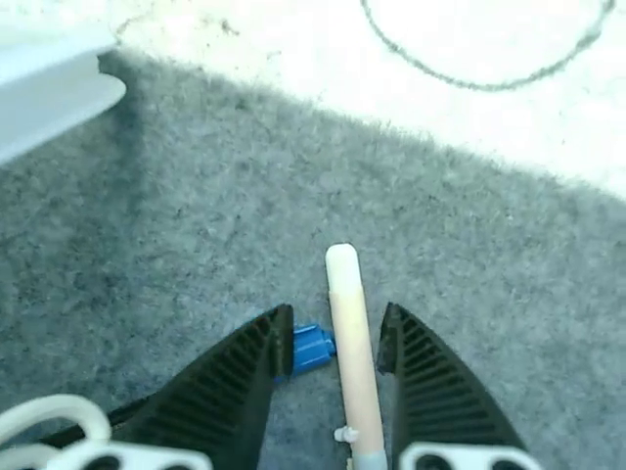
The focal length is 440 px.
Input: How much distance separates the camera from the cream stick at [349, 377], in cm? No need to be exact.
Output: I'd say 15 cm.
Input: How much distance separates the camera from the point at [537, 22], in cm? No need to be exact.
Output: I'd say 16 cm.
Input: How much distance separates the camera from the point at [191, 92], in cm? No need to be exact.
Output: I'd say 16 cm.
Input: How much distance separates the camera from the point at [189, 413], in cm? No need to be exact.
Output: I'd say 8 cm.
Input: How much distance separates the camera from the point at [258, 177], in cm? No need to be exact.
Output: I'd say 16 cm.
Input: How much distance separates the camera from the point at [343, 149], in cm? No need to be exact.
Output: I'd say 16 cm.
